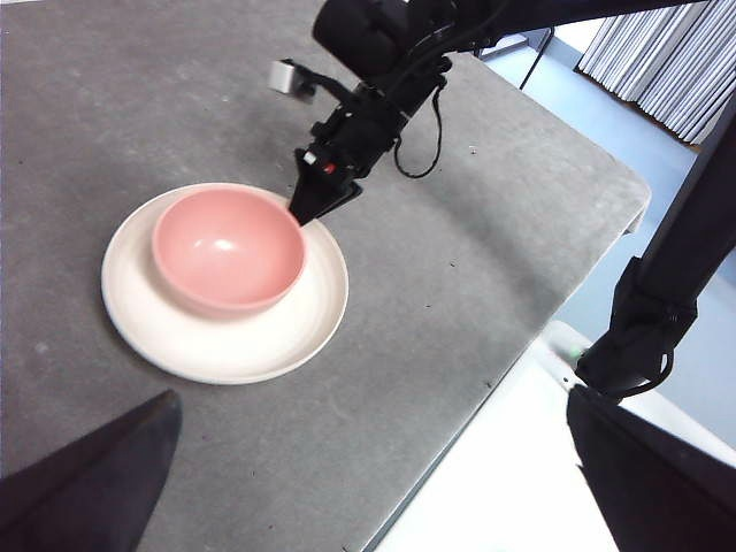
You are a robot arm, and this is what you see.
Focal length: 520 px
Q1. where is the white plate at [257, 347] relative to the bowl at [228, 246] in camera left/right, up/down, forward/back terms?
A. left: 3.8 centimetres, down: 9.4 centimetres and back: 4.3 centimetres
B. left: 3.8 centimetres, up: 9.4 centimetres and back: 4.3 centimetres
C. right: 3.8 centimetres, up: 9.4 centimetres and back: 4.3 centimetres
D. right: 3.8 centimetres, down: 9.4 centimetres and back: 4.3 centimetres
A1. D.

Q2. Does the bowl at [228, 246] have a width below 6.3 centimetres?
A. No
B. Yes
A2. A.

